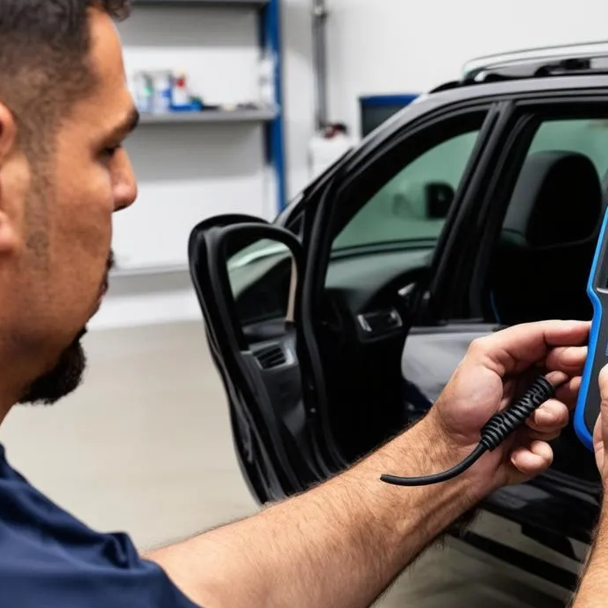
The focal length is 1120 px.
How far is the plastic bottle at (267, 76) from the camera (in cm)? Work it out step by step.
Opposite edges: (266, 51), (268, 106)
Physical size ~ 30.2 cm
Size in pixels = sqrt((268 - 266)**2 + (106 - 51)**2) = 55 px
Distance = focal length * physical size / size in pixels = 1120 * 30.2 / 55 = 615.0 cm
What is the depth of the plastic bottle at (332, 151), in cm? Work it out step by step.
Opposite edges: (309, 176), (353, 138)
Physical size ~ 31.5 cm
Size in pixels = sqrt((353 - 309)**2 + (176 - 138)**2) = 58 px
Distance = focal length * physical size / size in pixels = 1120 * 31.5 / 58 = 608.3 cm
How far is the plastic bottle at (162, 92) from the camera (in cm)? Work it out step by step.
Opposite edges: (161, 70), (164, 113)
Physical size ~ 22.3 cm
Size in pixels = sqrt((164 - 161)**2 + (113 - 70)**2) = 43 px
Distance = focal length * physical size / size in pixels = 1120 * 22.3 / 43 = 580.8 cm
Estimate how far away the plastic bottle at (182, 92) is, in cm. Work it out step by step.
Opposite edges: (180, 73), (180, 111)
Physical size ~ 19.9 cm
Size in pixels = 111 - 73 = 38 px
Distance = focal length * physical size / size in pixels = 1120 * 19.9 / 38 = 586.5 cm
